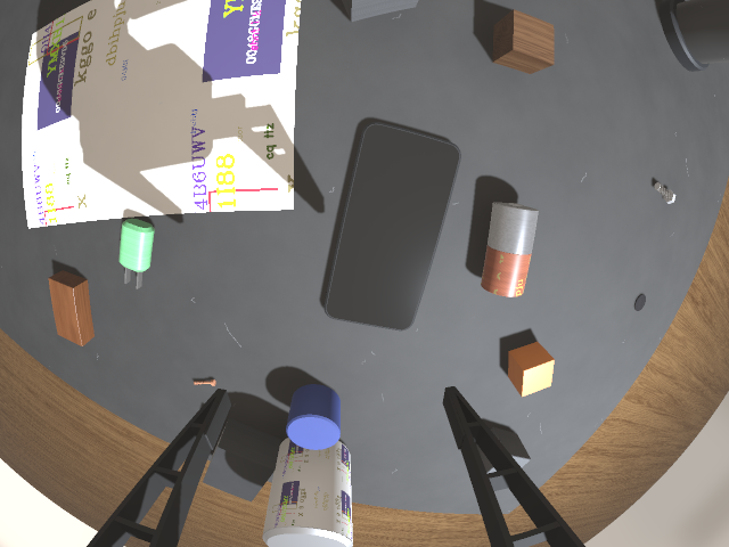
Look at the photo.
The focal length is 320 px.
Operator: Could you estimate how far the charger at pixel (136, 247) is from the camera?
Robot: 0.19 m.
Operator: Judging by depth only, is the bolt at pixel (206, 382) nearer to the viewer than the can at pixel (310, 498)?
Robot: No.
Operator: I'd like the distance from the camera to the phone at pixel (391, 226).
Robot: 0.21 m.
Operator: I need the depth offset of the block at pixel (530, 368) relative to the battery at pixel (509, 248), please.
Robot: 0.04 m.
Operator: Compute the depth of pixel (358, 442) in camera coordinates.
Robot: 0.29 m.
Operator: How far off is pixel (466, 223) from whoever took this picture?
Robot: 0.22 m.
